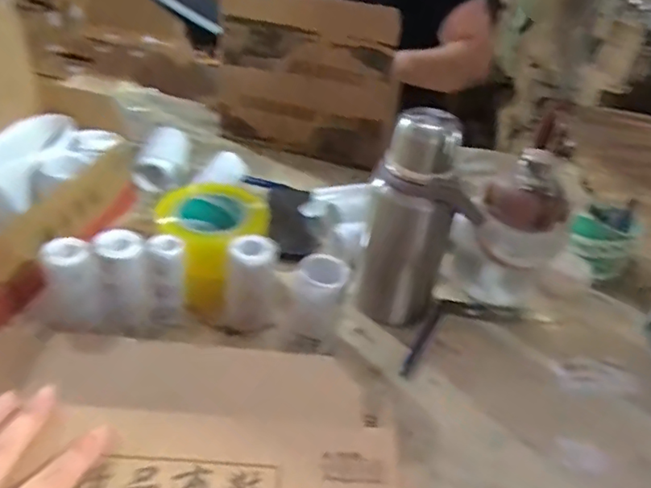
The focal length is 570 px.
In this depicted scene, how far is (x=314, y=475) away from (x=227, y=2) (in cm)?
107.9

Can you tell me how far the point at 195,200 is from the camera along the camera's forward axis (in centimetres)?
66.0

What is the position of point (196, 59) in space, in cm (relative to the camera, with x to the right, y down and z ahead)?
(-40.8, -58.7, 179.8)

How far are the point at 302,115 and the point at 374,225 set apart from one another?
1.482 ft

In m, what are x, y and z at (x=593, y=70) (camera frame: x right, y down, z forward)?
(0.775, -0.502, 1.639)

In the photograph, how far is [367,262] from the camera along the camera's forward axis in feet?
2.208

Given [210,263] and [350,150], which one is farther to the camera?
[350,150]

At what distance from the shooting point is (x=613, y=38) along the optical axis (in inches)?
61.96

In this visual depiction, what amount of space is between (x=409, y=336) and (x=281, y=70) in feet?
1.843

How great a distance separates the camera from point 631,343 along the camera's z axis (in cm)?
72.4

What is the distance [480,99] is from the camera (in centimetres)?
254.6

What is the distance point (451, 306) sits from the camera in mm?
704

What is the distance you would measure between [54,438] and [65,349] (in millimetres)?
235

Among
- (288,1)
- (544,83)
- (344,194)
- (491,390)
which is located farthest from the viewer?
(544,83)

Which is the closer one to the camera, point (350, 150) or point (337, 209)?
point (337, 209)

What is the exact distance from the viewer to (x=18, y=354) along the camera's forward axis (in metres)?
0.548

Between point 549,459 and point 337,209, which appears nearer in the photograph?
point 549,459

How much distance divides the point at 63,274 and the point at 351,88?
0.619 metres

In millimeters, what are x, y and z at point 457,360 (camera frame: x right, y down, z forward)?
(148, 131, 638)

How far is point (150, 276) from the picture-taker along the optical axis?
23.19 inches

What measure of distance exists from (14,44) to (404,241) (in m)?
0.593

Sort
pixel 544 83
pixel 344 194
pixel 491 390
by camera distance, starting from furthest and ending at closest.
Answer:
pixel 544 83 → pixel 344 194 → pixel 491 390

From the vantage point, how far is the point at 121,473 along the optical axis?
1.065 ft
